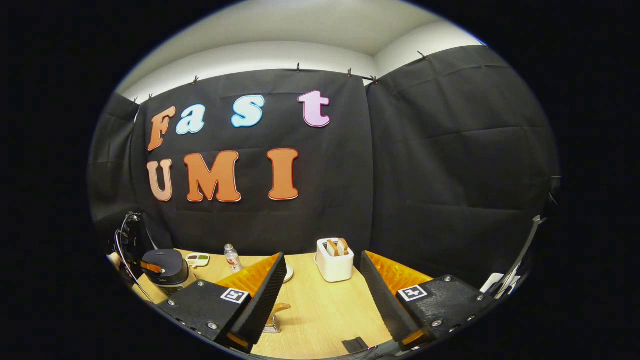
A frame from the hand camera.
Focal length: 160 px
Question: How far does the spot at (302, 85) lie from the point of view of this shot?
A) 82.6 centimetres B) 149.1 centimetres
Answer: A)

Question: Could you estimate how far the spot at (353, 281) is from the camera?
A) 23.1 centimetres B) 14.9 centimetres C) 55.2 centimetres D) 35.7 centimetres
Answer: C)

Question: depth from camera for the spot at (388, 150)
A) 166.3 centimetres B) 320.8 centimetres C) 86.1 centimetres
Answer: C)

